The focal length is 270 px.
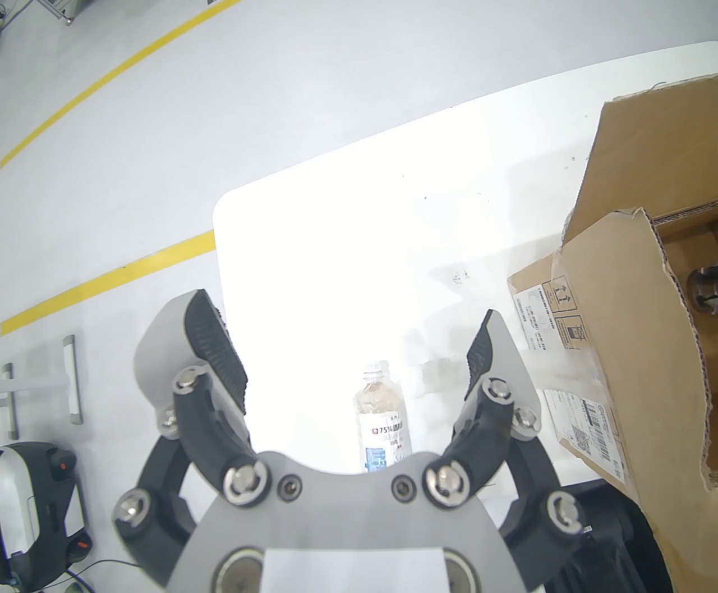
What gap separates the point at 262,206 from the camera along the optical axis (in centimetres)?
49.4

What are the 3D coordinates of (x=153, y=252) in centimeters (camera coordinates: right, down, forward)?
(-97.8, -23.0, 130.7)

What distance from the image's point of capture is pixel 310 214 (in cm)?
47.1

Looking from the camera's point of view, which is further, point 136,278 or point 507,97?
point 136,278

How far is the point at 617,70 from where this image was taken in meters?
0.370

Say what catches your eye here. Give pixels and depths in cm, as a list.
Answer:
- bottle (381, 418): 34.6 cm

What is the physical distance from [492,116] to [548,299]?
326 mm

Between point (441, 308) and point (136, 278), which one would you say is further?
point (136, 278)

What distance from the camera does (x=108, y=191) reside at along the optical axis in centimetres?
143.0

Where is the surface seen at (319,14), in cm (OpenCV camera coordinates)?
(-14.7, -140.4, 122.9)

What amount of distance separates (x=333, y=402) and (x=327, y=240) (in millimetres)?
267

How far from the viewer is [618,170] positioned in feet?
0.558

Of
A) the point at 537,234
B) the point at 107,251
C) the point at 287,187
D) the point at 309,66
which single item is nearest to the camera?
the point at 537,234

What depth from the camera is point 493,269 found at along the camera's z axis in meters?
0.393

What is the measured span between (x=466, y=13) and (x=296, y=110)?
860mm

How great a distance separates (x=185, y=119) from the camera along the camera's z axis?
1.349m

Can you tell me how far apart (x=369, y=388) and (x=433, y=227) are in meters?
0.265

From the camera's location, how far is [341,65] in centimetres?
117.3
